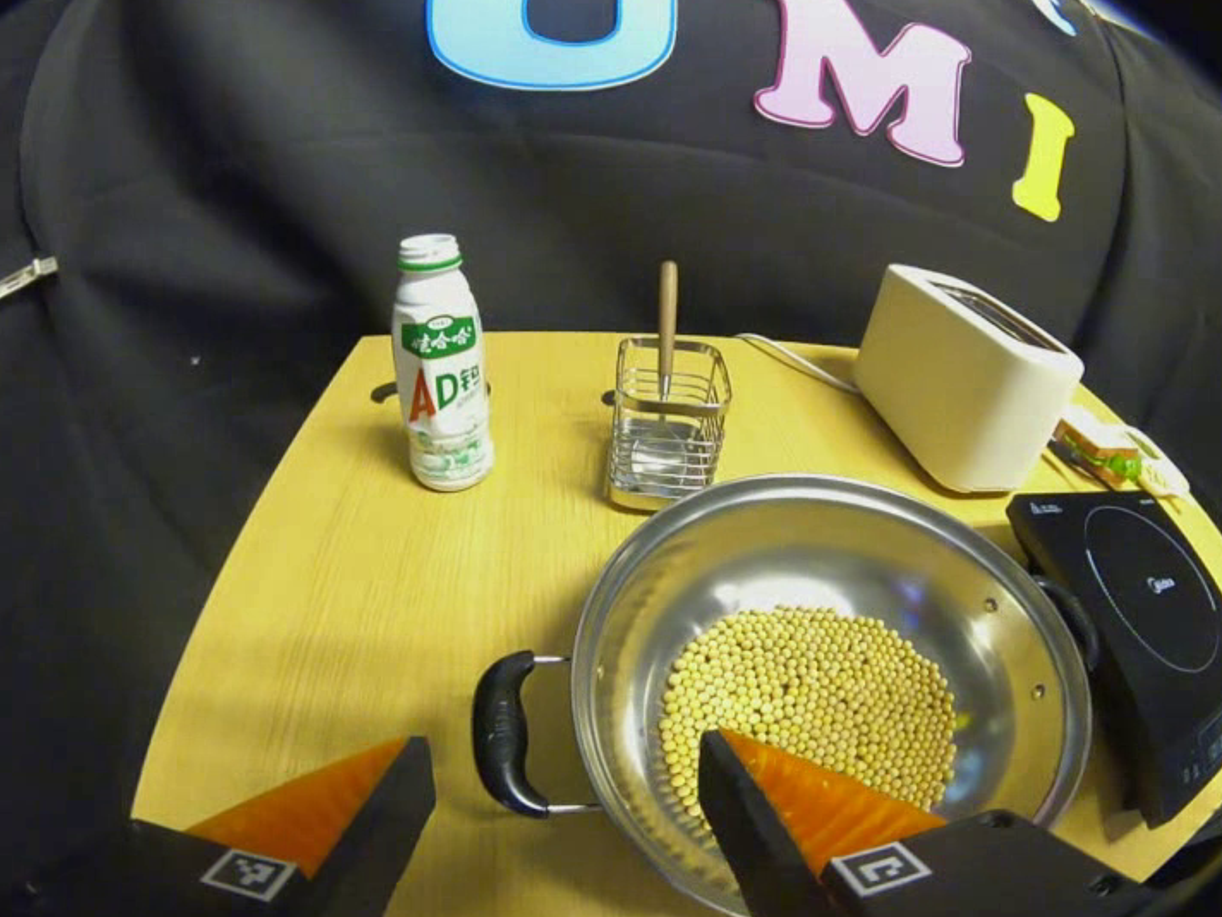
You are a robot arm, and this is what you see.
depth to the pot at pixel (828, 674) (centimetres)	27
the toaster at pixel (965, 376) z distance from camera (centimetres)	35
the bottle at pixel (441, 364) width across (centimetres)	6
